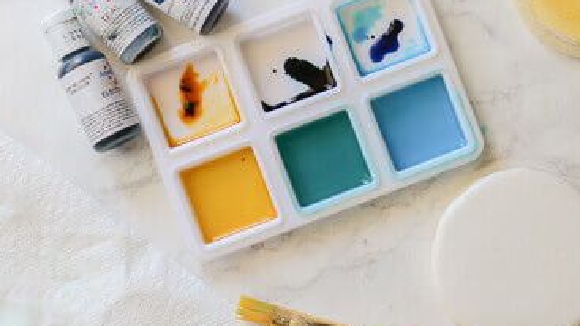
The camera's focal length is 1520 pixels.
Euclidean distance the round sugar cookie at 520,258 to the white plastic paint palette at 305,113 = 12cm
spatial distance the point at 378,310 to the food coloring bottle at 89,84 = 17cm
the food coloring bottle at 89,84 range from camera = 70cm
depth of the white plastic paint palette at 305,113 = 70cm
